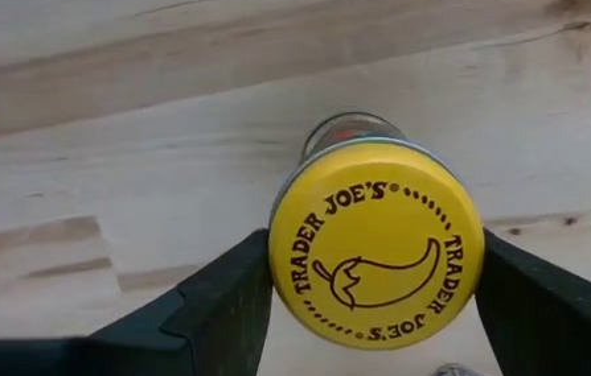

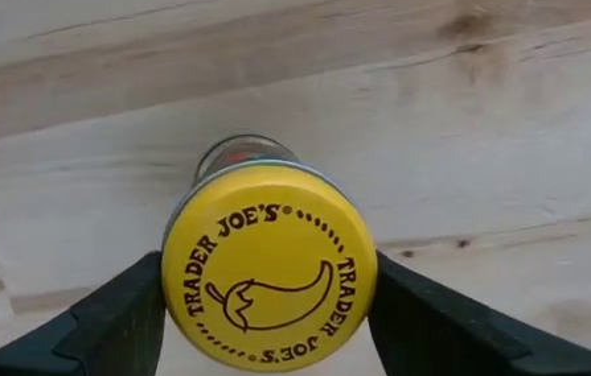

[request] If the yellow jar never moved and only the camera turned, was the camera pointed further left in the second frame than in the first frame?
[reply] No.
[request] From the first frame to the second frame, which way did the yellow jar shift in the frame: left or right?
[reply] Left.
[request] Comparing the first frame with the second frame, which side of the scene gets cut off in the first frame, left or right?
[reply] Right.
